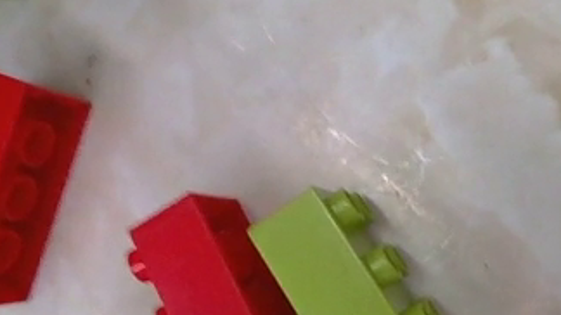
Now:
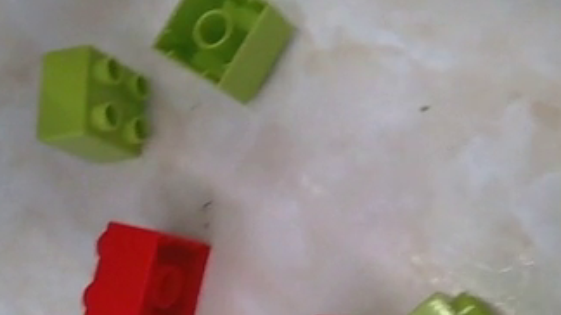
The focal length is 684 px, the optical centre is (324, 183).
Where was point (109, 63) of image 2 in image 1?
out of view
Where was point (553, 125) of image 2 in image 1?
[473, 15]
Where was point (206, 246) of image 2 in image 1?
[86, 104]
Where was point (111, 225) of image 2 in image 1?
out of view
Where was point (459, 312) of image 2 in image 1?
[334, 209]
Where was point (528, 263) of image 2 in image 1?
[425, 160]
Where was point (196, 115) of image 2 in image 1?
out of view
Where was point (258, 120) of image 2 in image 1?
out of view
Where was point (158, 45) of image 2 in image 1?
out of view
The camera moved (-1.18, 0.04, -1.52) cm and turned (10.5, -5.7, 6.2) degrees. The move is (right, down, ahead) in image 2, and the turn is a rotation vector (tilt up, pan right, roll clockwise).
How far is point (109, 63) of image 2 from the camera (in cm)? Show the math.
Match in image 1: out of view, so can't triangulate
Depth: about 22.9 cm
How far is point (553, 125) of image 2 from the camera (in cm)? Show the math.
Match in image 1: (473, 15)
Lens distortion: small
Corrected for the turn = (473, 15) rotated by (-10.5, 5.7, -6.2) degrees = (528, 122)
Disparity in x = 528 - 553 = -25 px
Pixels from centre = 528 - 324 = 204 px
Depth = (focal length * move right - pixels from centre * move ahead) / disparity = (684 * (-1.18) - 204 * (-1.52)) / (-25) = (-807.12 - (-310.08)) / (-25) = -497.04 / (-25) = 19.9 cm
